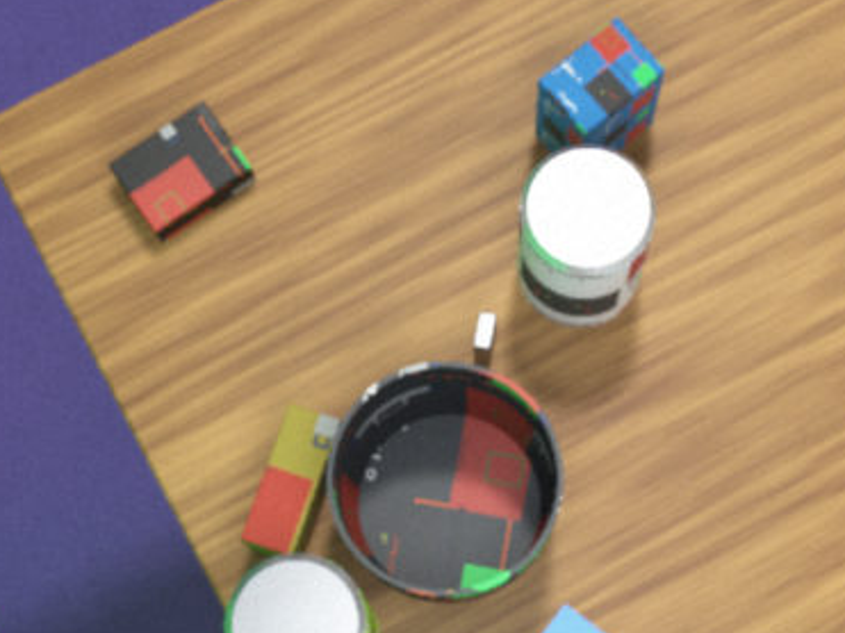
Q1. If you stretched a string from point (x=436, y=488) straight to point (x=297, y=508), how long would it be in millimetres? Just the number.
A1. 84

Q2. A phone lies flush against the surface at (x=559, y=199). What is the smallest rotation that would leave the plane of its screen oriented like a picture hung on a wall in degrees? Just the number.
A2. 90

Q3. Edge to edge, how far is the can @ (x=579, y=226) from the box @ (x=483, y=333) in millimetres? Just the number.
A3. 25

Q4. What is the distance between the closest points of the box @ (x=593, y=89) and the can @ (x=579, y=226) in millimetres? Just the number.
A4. 14

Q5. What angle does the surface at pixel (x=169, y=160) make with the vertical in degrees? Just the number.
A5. 90

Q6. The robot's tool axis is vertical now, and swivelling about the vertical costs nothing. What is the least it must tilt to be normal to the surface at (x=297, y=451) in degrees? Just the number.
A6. 0

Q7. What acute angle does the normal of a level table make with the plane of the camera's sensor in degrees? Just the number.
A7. 77

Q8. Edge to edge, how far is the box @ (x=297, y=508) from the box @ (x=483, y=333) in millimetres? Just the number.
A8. 77

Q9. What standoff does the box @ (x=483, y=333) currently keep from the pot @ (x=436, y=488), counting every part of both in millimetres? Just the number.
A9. 20

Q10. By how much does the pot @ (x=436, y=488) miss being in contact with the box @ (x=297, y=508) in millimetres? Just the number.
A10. 7

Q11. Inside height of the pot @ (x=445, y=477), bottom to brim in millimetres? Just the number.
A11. 97

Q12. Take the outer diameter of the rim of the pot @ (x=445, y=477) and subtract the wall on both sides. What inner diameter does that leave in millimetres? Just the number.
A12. 108

